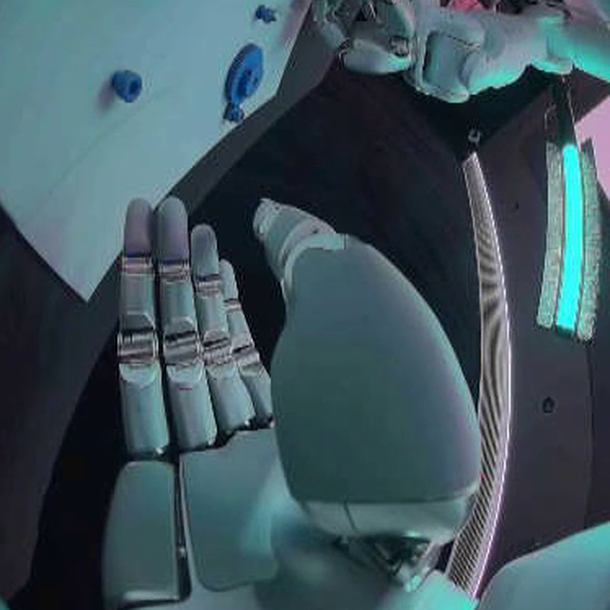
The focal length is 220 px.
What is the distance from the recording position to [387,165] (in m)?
1.19

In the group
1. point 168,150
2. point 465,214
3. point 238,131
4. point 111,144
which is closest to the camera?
point 111,144

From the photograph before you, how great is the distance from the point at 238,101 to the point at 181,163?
8.9 cm

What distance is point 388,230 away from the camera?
1.03 m

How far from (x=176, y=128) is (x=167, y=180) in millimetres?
52

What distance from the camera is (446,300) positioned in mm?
1085

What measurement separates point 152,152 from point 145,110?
40 mm

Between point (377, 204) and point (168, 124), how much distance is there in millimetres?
1067

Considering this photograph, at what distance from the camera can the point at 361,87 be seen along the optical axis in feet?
4.70

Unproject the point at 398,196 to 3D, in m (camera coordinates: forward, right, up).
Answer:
(1.147, 0.543, 0.494)

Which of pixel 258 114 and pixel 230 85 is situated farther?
pixel 258 114

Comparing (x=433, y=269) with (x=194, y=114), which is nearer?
(x=194, y=114)

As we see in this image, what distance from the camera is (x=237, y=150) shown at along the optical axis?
34.9cm

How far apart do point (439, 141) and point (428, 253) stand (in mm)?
1471

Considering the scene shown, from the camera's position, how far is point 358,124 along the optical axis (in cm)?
120.7

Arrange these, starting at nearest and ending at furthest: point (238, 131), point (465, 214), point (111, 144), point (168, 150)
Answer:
point (111, 144) < point (168, 150) < point (238, 131) < point (465, 214)

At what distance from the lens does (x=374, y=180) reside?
109.5 cm

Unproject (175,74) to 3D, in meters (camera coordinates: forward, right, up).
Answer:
(0.108, -0.093, 0.135)

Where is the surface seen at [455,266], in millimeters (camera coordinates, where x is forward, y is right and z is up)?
(1218, 966, 190)

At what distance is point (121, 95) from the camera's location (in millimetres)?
65

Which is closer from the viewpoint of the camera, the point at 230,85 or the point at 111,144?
the point at 111,144

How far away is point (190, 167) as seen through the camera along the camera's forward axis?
8.65 inches

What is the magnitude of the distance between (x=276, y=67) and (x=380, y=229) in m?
0.85
